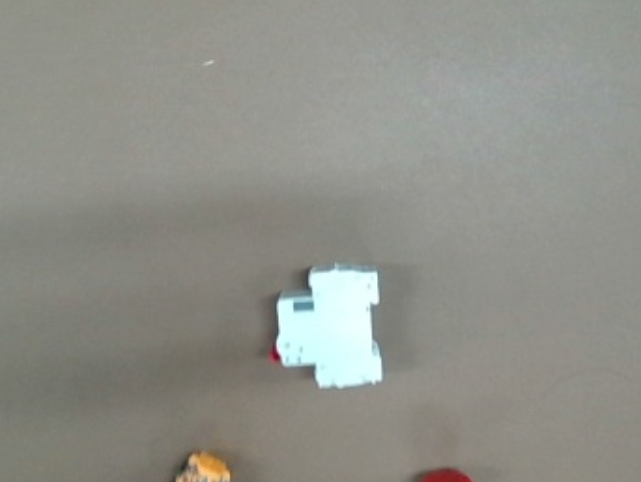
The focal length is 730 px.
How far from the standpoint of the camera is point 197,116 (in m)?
0.492

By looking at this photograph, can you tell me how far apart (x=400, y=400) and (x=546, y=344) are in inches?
4.40

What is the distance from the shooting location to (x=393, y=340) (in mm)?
506

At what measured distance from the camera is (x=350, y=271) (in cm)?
46.8

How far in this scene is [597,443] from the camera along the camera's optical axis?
1.680 ft

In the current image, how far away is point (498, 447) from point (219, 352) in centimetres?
21.4

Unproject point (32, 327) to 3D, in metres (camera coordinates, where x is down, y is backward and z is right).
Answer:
(0.061, -0.508, -0.199)

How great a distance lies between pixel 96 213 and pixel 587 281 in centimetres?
34.2

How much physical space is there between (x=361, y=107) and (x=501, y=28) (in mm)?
105

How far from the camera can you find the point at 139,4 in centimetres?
48.4

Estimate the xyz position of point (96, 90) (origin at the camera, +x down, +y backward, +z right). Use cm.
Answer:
(-9.7, -49.0, -14.5)

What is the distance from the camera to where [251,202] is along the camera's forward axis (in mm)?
498

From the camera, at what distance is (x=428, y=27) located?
1.584 feet

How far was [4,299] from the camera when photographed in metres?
0.506

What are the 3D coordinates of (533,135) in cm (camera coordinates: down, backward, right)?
(-7.1, -48.9, 14.4)

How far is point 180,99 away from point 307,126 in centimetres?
8.5

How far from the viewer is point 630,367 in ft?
1.657

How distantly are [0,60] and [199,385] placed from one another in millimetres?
250
